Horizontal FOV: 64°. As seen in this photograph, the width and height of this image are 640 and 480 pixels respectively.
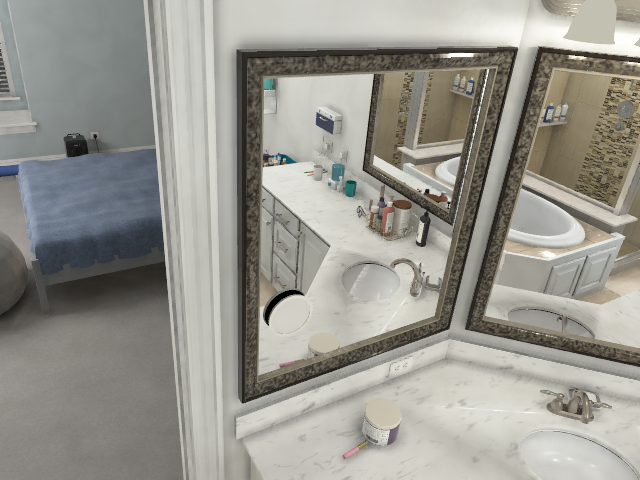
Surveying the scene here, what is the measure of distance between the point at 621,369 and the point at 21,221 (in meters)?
4.840

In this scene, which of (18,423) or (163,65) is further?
(18,423)

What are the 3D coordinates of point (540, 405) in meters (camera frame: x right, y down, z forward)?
(0.854, 0.641, 1.995)

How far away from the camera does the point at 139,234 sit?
3711mm

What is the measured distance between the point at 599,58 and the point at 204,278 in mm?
1325

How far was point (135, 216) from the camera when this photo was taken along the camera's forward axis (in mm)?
3756

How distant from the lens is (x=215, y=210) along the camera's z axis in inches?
51.03

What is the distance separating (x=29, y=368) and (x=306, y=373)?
225.6cm

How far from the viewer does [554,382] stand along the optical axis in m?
2.111

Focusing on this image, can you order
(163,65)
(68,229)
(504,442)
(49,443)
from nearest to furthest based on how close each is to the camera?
(163,65), (504,442), (49,443), (68,229)

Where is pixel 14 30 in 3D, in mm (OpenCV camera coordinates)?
(-3069, -2105, 5176)

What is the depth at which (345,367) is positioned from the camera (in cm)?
190.8

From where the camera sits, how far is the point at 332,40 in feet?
4.190

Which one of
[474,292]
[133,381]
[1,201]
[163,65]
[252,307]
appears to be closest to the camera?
[163,65]

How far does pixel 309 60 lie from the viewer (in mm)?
1233

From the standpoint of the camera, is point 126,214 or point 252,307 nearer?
point 252,307

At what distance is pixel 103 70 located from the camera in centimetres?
574.8

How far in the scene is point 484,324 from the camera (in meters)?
2.064

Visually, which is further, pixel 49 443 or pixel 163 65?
pixel 49 443

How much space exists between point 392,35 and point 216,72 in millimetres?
493

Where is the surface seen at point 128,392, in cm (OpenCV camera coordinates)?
(-113.5, 90.4, 305.3)

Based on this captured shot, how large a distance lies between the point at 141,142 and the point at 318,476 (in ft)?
18.093

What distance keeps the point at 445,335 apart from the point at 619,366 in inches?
26.44
